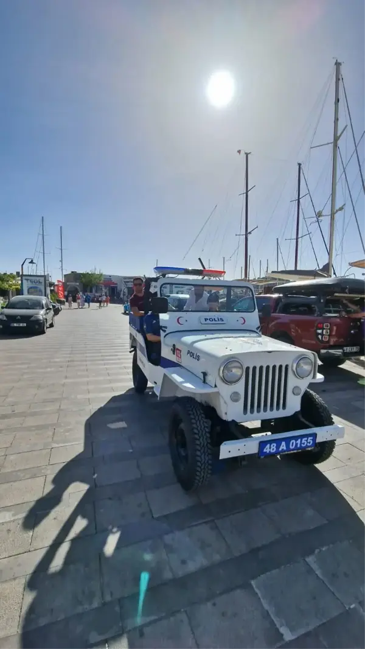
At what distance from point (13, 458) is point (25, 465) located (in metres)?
0.24

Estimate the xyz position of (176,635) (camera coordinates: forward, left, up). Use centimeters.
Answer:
(161, 3, -166)

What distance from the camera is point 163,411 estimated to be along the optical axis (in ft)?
15.7

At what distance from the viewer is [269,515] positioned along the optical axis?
8.27ft

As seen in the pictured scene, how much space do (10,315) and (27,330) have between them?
860 mm

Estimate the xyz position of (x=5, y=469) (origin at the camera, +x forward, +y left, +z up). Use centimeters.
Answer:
(312, 183, -149)

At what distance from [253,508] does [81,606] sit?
1461 mm

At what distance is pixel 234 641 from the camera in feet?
5.22

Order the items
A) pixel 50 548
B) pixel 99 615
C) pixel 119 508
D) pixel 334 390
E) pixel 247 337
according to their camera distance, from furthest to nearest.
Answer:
1. pixel 334 390
2. pixel 247 337
3. pixel 119 508
4. pixel 50 548
5. pixel 99 615

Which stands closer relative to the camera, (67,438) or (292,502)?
(292,502)

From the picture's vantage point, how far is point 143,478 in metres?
3.00

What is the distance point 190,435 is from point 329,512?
134 cm

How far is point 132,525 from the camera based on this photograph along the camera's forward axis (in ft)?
7.78

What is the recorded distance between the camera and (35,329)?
478 inches

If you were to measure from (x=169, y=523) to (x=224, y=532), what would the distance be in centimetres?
43

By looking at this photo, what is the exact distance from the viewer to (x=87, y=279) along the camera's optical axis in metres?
54.1

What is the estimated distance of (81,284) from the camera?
55.3 m

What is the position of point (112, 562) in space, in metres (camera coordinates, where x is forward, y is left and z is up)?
(2.04, 0.47, -1.61)

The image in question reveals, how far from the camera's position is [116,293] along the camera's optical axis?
58062 millimetres

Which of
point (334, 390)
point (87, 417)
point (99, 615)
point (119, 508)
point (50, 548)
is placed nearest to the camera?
point (99, 615)

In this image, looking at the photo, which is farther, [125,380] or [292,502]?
[125,380]

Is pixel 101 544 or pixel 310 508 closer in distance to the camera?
pixel 101 544

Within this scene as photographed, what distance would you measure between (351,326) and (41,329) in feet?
36.5
